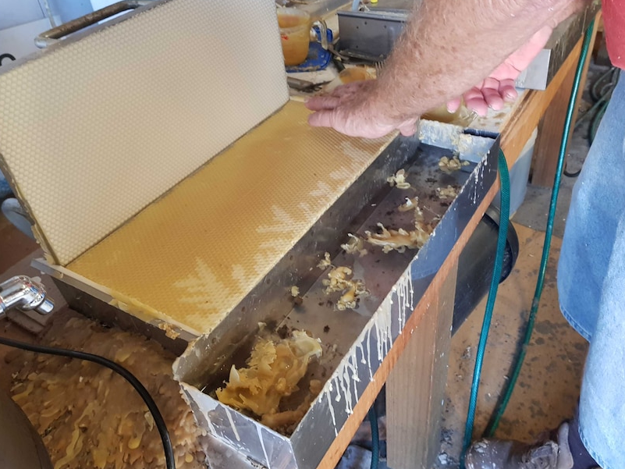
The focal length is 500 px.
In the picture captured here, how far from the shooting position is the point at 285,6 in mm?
1366

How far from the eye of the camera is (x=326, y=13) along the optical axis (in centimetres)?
140

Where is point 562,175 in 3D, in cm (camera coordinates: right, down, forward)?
(99, -23, 198)

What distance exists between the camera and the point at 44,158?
0.56 m

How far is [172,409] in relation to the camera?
0.54m

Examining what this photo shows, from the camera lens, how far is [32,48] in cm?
125

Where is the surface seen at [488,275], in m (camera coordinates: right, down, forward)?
(0.43, 0.10, 1.22)

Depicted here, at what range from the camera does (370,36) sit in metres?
1.10

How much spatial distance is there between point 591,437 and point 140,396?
734mm

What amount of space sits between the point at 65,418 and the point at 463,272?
33.0 inches

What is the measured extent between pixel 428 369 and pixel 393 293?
44 cm

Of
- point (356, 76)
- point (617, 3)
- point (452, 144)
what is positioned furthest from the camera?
point (356, 76)

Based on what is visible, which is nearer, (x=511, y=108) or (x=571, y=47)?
(x=511, y=108)

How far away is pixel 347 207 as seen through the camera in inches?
29.2

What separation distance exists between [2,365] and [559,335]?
1401 millimetres

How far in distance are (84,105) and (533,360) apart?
1.32 m

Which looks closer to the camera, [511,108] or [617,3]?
[617,3]

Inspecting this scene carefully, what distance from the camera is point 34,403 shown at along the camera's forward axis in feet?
1.83

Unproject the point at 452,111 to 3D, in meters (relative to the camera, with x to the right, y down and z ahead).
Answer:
(0.23, -0.20, 0.83)

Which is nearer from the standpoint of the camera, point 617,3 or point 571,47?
point 617,3

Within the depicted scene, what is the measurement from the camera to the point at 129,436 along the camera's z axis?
0.52 meters

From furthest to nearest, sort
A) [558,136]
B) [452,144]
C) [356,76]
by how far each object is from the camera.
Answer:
[558,136] → [356,76] → [452,144]

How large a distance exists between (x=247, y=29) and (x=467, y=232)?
48 centimetres
